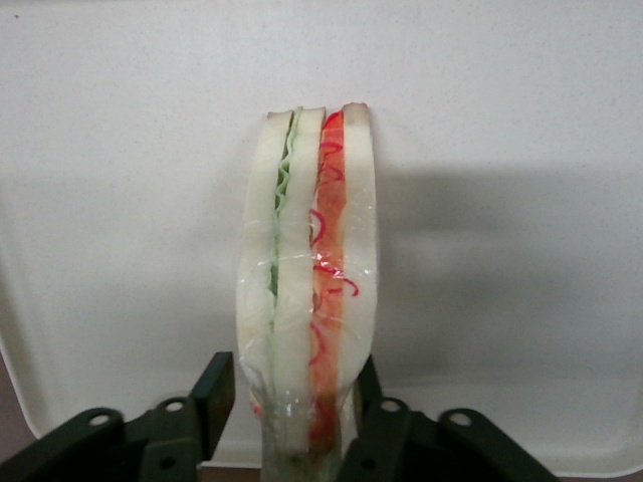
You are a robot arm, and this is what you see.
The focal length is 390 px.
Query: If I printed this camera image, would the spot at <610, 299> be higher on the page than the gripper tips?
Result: Yes.
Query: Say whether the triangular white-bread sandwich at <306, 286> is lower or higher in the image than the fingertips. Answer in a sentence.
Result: The triangular white-bread sandwich at <306, 286> is higher in the image.
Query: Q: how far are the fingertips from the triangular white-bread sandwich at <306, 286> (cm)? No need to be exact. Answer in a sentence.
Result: I estimate 5 centimetres.
